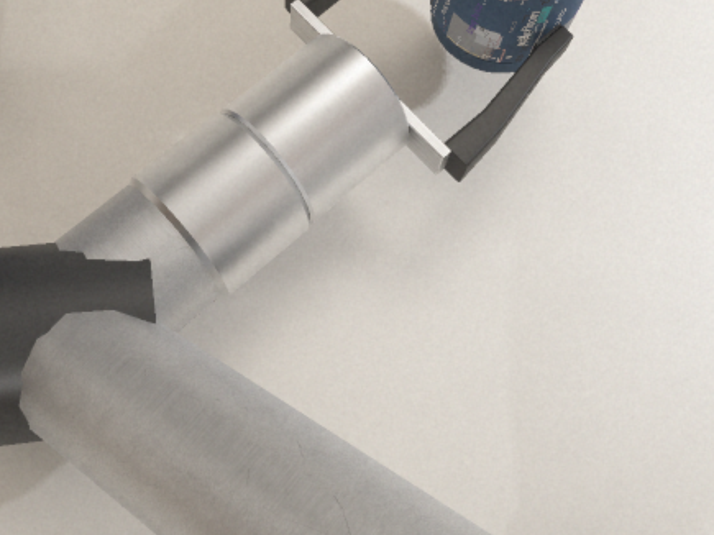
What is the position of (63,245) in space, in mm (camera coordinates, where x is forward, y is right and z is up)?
(425, -127, 10)

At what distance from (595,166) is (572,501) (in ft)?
0.628

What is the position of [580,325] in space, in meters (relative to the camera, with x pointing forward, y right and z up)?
(0.536, 0.119, -0.031)

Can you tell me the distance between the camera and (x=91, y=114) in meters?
0.540

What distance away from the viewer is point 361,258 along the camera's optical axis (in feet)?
1.745

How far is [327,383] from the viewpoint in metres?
0.504

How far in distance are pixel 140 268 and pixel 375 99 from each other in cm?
13.0

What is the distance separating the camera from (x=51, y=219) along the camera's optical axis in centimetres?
51.4

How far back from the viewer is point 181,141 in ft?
1.464

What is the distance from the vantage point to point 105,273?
16.15 inches

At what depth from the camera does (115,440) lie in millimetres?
362

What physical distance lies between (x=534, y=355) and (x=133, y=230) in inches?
8.83

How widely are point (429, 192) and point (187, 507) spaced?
0.867ft

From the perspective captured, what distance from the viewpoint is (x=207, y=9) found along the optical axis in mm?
576

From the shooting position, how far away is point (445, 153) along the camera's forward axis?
0.465 m

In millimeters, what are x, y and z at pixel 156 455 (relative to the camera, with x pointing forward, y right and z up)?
(351, -70, -66)
